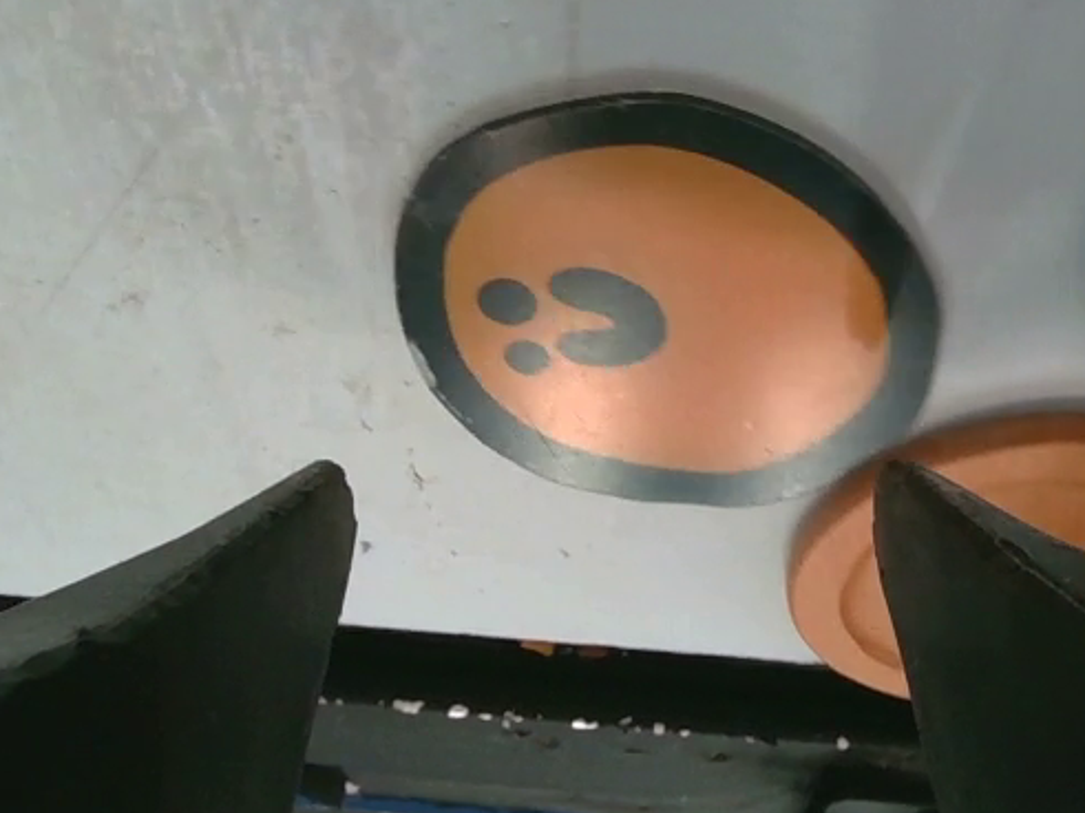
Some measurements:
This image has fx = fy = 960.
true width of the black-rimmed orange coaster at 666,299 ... 86 millimeters
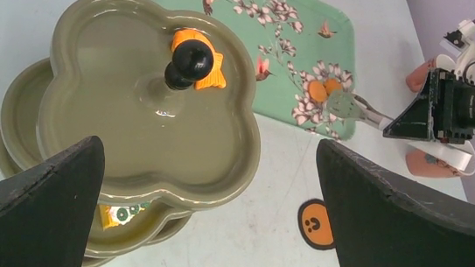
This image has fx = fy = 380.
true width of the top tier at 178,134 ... 173 millimeters
